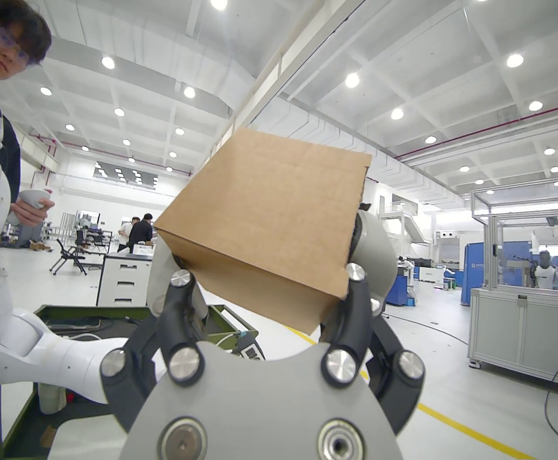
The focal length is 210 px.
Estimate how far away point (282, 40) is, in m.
3.555
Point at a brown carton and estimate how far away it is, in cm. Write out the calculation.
Pixel: (262, 225)
Endpoints: (167, 208), (349, 246)
Apparent span = √((349 − 167)² + (246 − 208)²) = 186 px
Actual span ≈ 7.7 cm
Distance from the camera = focal length × actual span / apparent span = 210 × 7.7 / 186 = 8.7 cm
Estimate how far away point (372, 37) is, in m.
3.192
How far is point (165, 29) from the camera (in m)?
3.413
